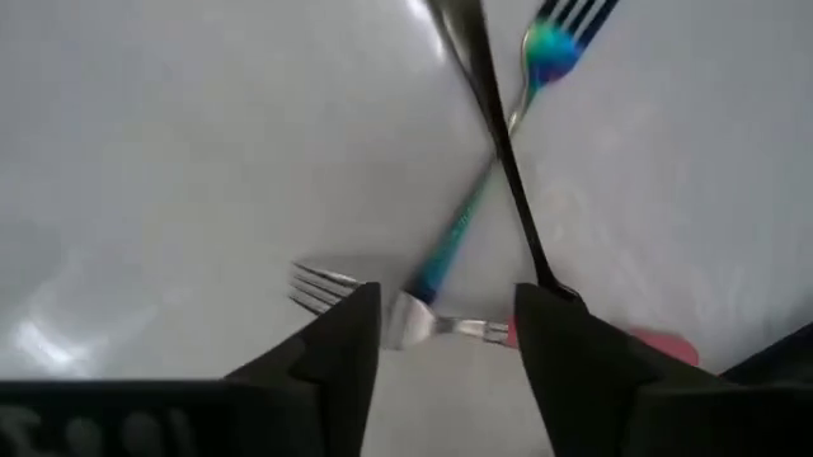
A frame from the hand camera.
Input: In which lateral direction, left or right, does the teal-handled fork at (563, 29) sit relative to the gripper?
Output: right
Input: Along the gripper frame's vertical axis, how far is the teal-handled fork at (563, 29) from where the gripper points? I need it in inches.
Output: 2.9 inches up
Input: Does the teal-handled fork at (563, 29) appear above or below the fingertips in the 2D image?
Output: above
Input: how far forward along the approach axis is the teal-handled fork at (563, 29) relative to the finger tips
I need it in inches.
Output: roughly 3.1 inches
